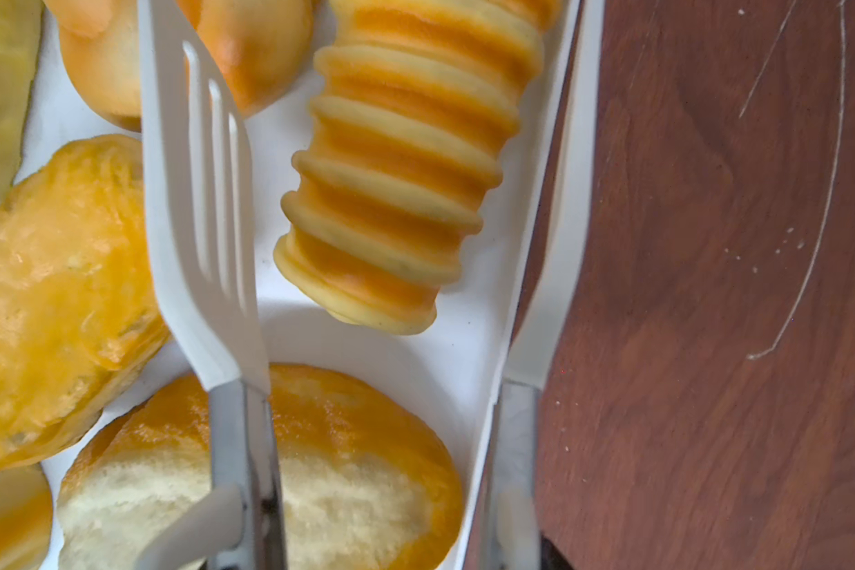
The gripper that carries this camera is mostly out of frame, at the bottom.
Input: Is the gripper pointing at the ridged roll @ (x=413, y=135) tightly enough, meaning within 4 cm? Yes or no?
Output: No
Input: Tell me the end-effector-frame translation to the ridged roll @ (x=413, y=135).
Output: Right 0.6 cm, up 6.9 cm and forward 7.1 cm
